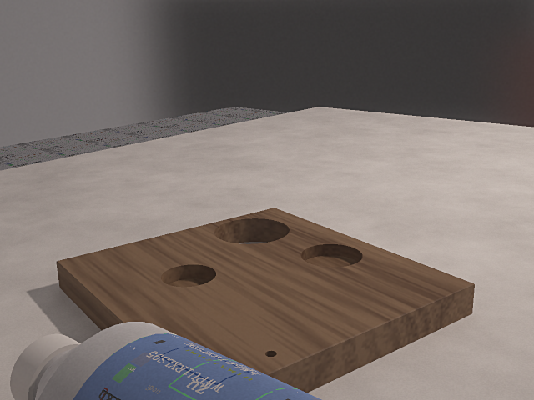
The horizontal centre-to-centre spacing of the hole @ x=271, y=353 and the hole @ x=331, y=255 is 12 cm.
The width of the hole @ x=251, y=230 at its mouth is 5 cm.
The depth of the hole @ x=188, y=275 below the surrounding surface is 1 cm.
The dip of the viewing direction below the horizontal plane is 17°.
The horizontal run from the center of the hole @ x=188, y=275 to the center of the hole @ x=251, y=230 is 8 cm.
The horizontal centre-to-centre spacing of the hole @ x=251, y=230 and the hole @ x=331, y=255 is 7 cm.
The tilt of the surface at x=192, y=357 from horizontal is 12°.
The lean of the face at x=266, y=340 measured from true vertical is 90°.
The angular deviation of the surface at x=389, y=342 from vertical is 0°.
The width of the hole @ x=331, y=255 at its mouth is 4 cm.
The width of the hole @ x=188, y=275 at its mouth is 3 cm.
